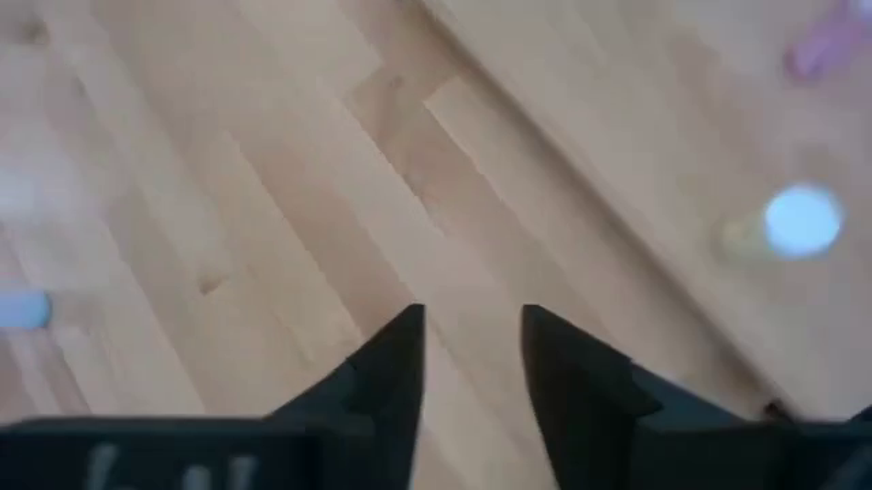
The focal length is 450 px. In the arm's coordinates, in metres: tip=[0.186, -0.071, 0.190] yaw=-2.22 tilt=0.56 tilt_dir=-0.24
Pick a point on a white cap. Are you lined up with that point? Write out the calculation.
White cap: pixel (804, 215)
Where the gripper would land: (521, 316)
Offset right in the image ≈ 0.120 m
Offset up in the image ≈ 0.042 m
Image right, in the arm's axes = (cos(yaw), sin(yaw)) = (cos(-2.22), sin(-2.22)) = (-0.605, -0.797)
Image up, in the arm's axes = (-sin(yaw), cos(yaw)) = (0.797, -0.605)
Move = offset right × image right + offset up × image up = 0.120 × (-0.605, -0.797) + 0.042 × (0.797, -0.605) = (-0.039, -0.121) m
New position = tip + move = (0.186, -0.071) + (-0.039, -0.121) = (0.147, -0.192) m
Distance to move = √((-0.039)² + (-0.121)²) = 0.127 m
Lined up (within 0.02 m)? 0.127 ≥ 0.02, so no
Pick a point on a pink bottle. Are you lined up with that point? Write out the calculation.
Pink bottle: pixel (834, 40)
Where the gripper would land: (521, 316)
Offset right in the image ≈ 0.161 m
Offset up in the image ≈ 0.139 m
Image right, in the arm's axes = (cos(yaw), sin(yaw)) = (cos(-2.22), sin(-2.22)) = (-0.605, -0.797)
Image up, in the arm's axes = (-sin(yaw), cos(yaw)) = (0.797, -0.605)
Move = offset right × image right + offset up × image up = 0.161 × (-0.605, -0.797) + 0.139 × (0.797, -0.605) = (0.013, -0.212) m
New position = tip + move = (0.186, -0.071) + (0.013, -0.212) = (0.199, -0.283) m
Distance to move = √(0.013² + (-0.212)²) = 0.212 m
Lined up (within 0.02 m)? 0.212 ≥ 0.02, so no
